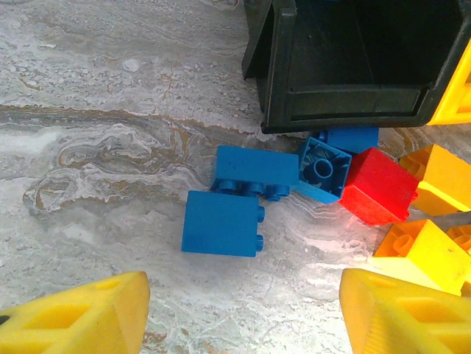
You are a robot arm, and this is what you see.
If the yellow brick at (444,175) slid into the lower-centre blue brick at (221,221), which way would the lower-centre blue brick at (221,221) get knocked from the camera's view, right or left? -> left
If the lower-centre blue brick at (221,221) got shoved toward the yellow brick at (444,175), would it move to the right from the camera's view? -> yes
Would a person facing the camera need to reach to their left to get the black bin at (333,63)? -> yes
